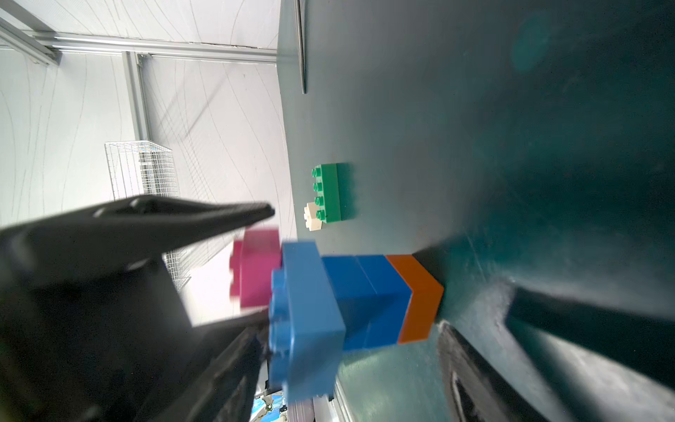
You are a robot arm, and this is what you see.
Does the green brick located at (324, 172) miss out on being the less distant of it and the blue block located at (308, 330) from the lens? yes
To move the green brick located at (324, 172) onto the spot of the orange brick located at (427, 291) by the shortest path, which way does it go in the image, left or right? right
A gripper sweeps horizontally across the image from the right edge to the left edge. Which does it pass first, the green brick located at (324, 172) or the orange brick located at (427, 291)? the orange brick
